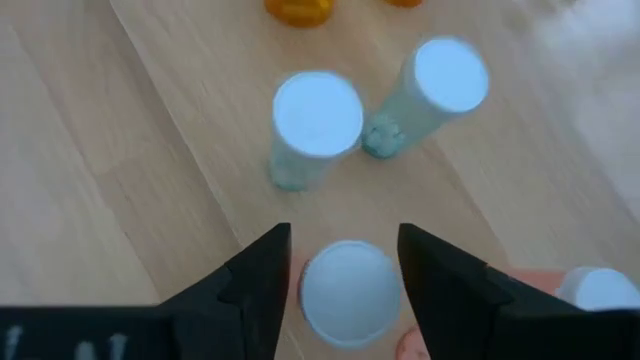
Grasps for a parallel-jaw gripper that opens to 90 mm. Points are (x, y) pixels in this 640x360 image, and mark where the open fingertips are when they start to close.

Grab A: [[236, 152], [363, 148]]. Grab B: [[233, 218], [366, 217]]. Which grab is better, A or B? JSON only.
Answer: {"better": "A", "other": "slips"}

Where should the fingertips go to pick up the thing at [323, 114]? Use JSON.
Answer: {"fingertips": [[241, 117], [361, 176]]}

